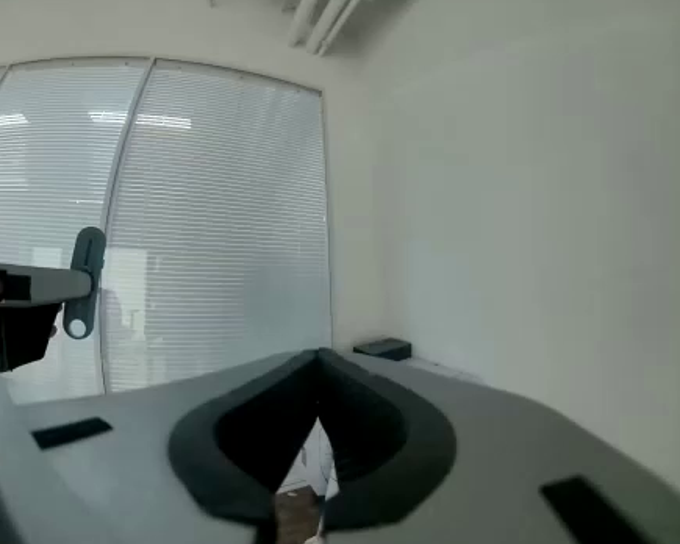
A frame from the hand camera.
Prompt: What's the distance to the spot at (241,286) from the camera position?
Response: Approx. 1012 mm.

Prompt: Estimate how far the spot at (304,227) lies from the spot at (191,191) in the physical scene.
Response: Approx. 567 mm.

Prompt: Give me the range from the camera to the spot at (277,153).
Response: Approx. 1098 mm.

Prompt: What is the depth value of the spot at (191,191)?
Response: Approx. 903 mm.

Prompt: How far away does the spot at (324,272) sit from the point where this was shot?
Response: Approx. 1201 mm.

